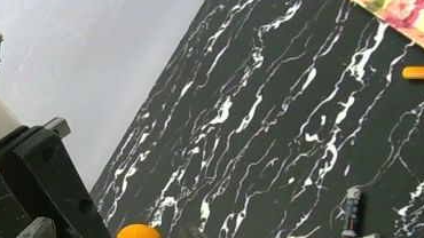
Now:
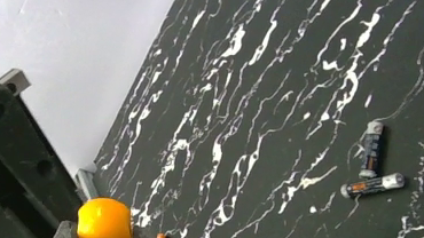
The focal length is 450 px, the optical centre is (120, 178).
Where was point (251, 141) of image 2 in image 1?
[238, 201]
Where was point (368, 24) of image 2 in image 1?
[345, 105]
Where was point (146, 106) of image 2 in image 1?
[133, 165]
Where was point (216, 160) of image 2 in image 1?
[204, 217]
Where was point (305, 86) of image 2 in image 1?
[289, 154]
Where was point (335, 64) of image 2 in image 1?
[316, 137]
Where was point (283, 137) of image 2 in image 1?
[269, 199]
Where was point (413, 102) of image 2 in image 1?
[386, 173]
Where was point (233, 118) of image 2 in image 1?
[220, 179]
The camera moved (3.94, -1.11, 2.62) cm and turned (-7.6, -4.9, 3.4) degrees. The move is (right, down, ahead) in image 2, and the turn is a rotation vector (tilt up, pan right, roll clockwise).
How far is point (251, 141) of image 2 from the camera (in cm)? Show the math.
Match in image 1: (238, 201)
Lens distortion: small
Corrected for the turn = (238, 201) rotated by (7.6, 4.9, -3.4) degrees = (280, 133)
Disparity in x = 280 - 251 = 29 px
Pixels from centre = 280 - 120 = 160 px
Depth = (focal length × move right - pixels from centre × move ahead) / disparity = (450 × 3.94 - 160 × 2.62) / 29 = (1773 - 419.2) / 29 = 1353.8 / 29 = 46.7 cm
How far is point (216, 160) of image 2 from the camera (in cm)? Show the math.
Match in image 1: (204, 217)
Lens distortion: small
Corrected for the turn = (204, 217) rotated by (7.6, 4.9, -3.4) degrees = (245, 151)
Disparity in x = 245 - 216 = 29 px
Pixels from centre = 245 - 120 = 125 px
Depth = (focal length × move right - pixels from centre × move ahead) / disparity = (450 × 3.94 - 125 × 2.62) / 29 = (1773 - 327.5) / 29 = 1445.5 / 29 = 49.8 cm
